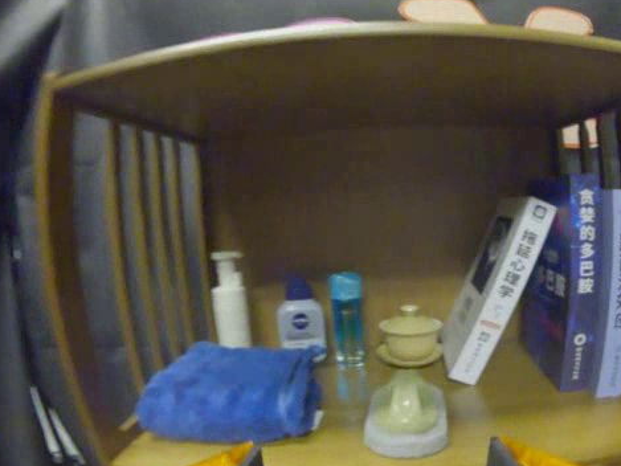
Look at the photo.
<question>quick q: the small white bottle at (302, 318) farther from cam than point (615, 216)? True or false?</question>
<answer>True</answer>
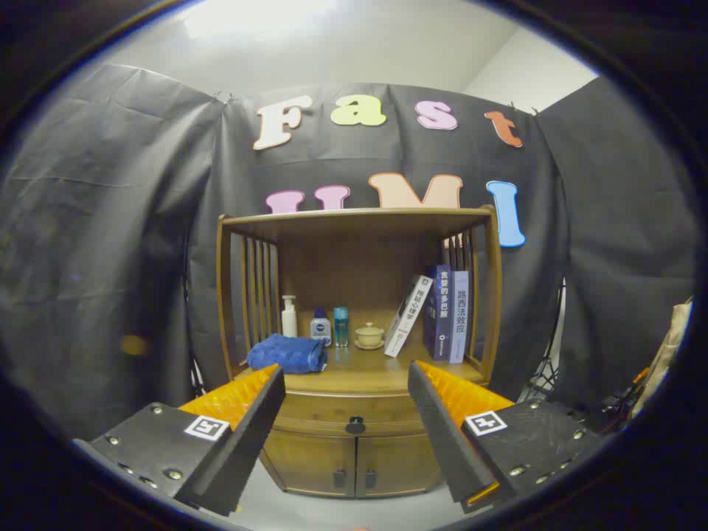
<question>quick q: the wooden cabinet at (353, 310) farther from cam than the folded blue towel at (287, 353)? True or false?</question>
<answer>True</answer>
